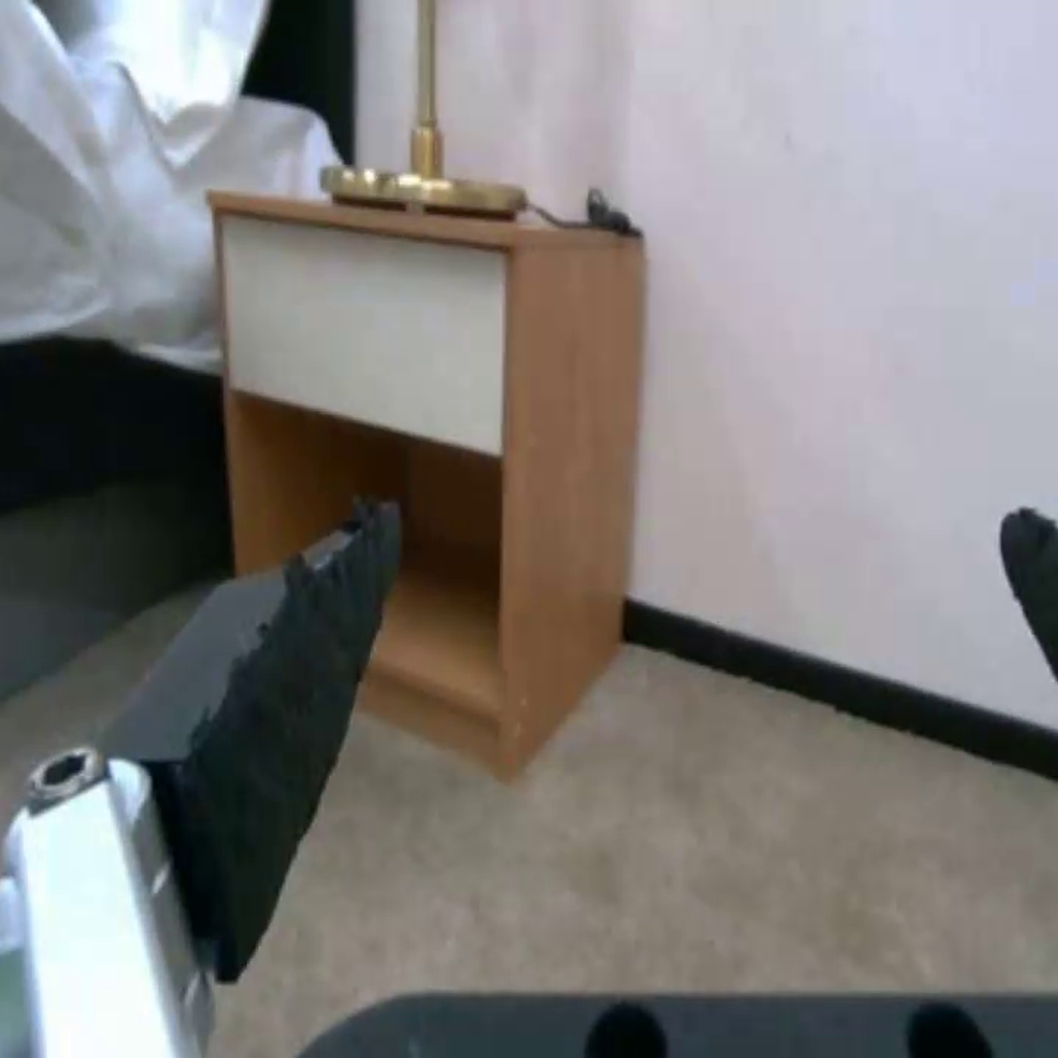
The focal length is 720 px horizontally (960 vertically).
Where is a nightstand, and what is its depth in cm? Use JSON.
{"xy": [441, 365], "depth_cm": 70.4}
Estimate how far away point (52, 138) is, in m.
0.596
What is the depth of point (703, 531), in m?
0.992
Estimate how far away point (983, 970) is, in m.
0.639
